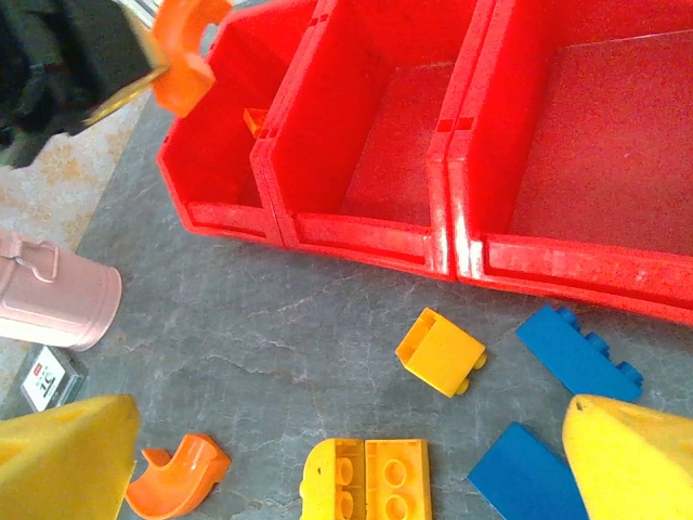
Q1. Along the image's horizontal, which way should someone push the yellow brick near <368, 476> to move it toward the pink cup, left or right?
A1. Left

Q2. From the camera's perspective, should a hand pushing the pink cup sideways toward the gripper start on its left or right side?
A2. Left

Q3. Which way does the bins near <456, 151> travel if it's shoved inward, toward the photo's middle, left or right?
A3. Left

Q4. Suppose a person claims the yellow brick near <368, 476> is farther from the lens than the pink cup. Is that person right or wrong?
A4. Wrong

